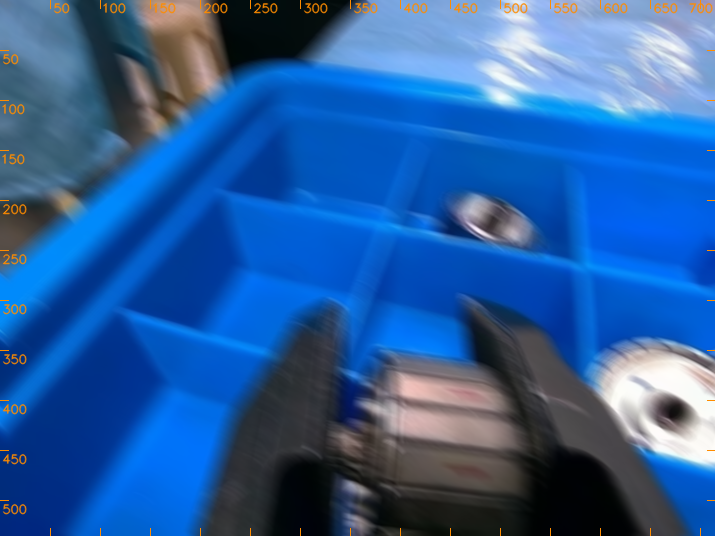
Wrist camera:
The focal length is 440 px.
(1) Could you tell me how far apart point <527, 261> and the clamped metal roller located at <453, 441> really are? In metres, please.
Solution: 0.076 m.
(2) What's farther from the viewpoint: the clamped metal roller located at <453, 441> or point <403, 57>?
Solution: Point <403, 57>.
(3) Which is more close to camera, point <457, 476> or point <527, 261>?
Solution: Point <457, 476>.
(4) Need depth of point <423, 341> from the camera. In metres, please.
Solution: 0.146 m.
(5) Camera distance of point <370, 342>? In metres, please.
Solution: 0.132 m.
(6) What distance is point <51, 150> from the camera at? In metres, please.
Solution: 0.529 m.
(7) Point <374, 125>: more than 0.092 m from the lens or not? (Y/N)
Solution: Y.
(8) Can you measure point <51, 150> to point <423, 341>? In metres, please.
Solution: 0.570 m.
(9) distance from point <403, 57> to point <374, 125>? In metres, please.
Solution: 0.188 m.
